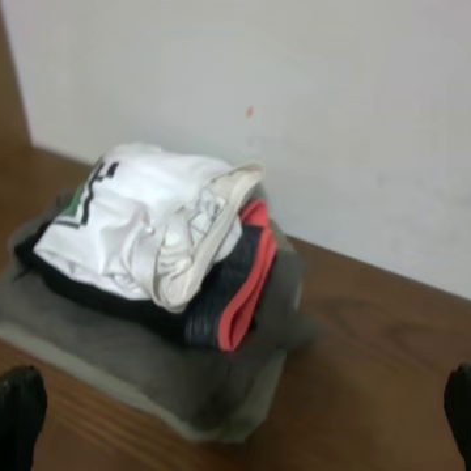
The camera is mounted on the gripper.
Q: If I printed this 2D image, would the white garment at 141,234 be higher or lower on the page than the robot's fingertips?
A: Higher.
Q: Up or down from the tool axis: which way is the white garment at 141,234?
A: Down.
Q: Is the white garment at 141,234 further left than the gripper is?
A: Yes.
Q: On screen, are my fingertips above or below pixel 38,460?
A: Above.
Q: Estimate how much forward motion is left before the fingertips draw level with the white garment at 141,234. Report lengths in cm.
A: 31.0 centimeters.
